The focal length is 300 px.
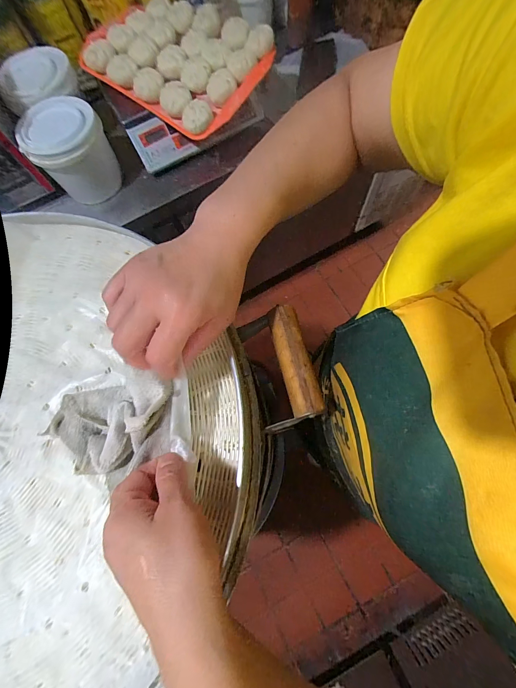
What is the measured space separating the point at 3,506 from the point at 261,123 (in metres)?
0.890

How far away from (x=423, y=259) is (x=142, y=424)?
0.776 ft

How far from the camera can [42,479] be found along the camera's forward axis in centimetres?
28.1

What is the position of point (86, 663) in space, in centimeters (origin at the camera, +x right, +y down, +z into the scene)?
(-13.1, 24.5, 23.2)

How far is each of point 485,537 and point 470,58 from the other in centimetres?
26.6

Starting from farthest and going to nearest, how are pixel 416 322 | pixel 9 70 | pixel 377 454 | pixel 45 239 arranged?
pixel 9 70, pixel 45 239, pixel 377 454, pixel 416 322

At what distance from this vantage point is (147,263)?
0.224m

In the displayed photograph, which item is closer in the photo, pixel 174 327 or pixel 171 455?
pixel 174 327

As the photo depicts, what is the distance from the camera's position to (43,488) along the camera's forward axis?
0.279 meters

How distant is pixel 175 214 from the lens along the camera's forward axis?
2.528 ft

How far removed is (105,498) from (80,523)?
1.15 inches

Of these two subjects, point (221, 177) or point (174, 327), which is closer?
point (174, 327)

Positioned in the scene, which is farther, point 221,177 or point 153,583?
point 221,177

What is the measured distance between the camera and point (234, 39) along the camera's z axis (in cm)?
66.7

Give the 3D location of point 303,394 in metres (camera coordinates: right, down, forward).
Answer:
(0.041, 0.045, 0.269)

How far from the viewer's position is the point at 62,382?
30.9 cm

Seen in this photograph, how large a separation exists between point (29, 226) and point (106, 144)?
0.417 m

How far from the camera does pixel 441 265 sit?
0.190 meters

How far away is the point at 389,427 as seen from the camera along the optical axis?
22.8 cm

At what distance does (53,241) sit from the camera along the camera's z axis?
0.368 m

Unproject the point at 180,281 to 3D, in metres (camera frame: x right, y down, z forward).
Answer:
(-0.056, -0.045, 0.217)

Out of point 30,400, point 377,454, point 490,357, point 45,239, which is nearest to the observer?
point 490,357
